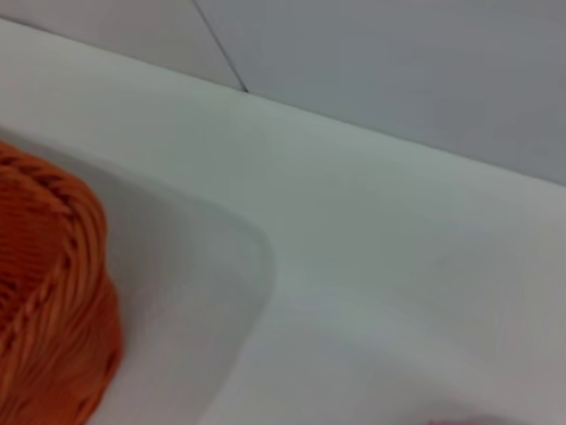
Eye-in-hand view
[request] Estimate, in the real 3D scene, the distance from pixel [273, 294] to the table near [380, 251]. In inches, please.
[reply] Roughly 2.8 inches.
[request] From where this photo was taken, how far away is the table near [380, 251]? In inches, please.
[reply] Maybe 16.7 inches.
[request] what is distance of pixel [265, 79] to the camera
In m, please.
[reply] That's 0.472 meters.
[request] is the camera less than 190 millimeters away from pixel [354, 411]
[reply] No.
